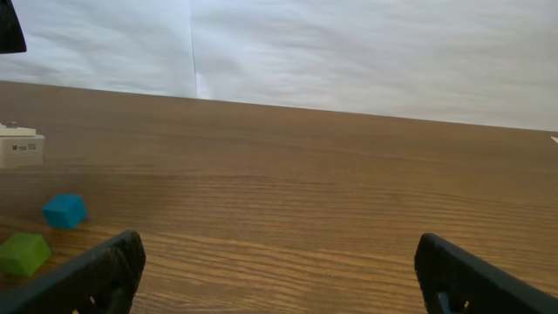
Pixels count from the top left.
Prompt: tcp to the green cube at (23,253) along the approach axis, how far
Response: about 0.107 metres

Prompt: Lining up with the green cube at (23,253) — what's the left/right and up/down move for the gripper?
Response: left 0.229 metres / down 0.120 metres

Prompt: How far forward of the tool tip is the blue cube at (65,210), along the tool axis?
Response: about 0.161 metres

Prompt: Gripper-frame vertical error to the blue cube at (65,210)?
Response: down 0.115 metres

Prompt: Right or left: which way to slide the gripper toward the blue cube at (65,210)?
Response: left

